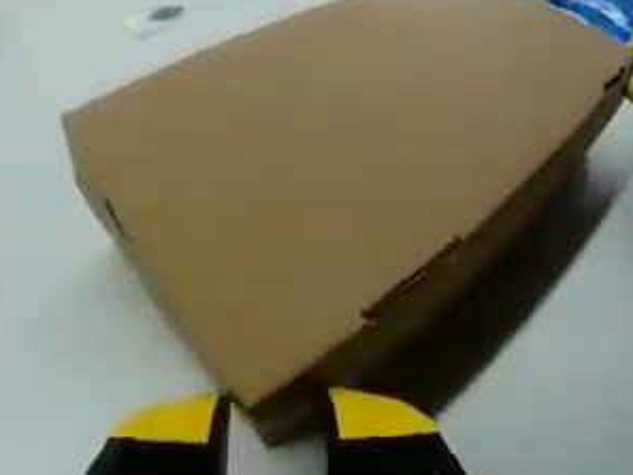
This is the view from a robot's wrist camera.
Give the depth of the flat brown cardboard shoe box near 348,167 relative to the camera. I need it in millimetres.
~151 millimetres
The spot at 427,47 or the spot at 510,182: which one is nearer the camera?
the spot at 510,182
In terms of distance from the camera, does the spot at 504,11 exceed the spot at 427,286?
yes
